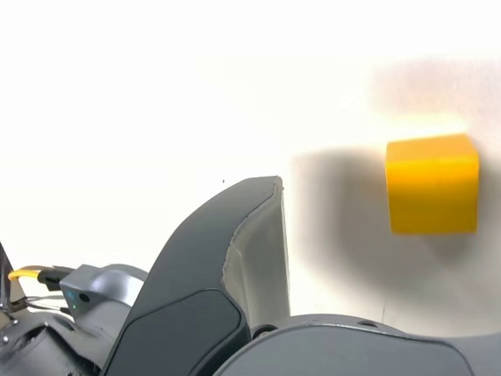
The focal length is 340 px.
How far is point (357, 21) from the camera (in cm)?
17.5
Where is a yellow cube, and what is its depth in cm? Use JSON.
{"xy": [432, 184], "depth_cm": 16.1}
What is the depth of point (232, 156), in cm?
23.2
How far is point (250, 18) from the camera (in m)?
0.190
